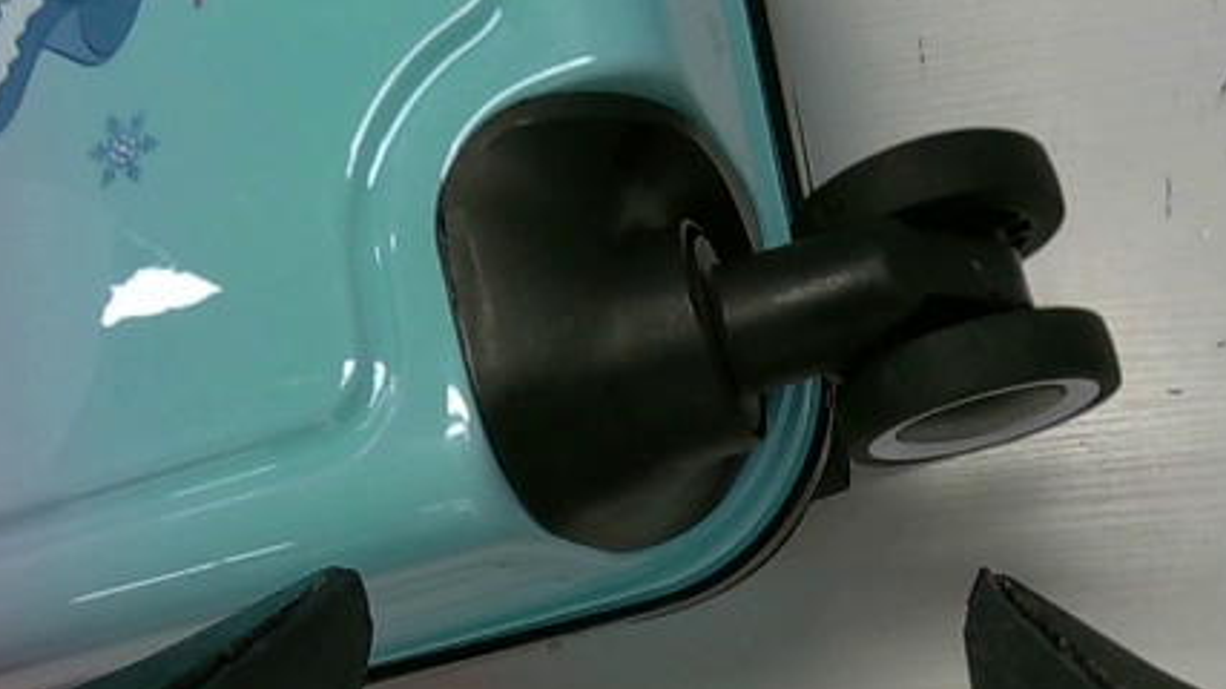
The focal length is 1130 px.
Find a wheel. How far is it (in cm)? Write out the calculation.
Pixel: (994, 380)
Endpoints: (840, 425), (1113, 344)
Size in pixels = √((1113 - 840)² + (425 - 344)²) = 285 px
Real size ≈ 5.1 cm
Depth = focal length · real size / size in pixels = 1130 · 5.1 / 285 = 20.2 cm
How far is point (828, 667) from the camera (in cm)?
39.4
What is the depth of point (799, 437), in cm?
26.4
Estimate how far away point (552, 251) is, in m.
0.196
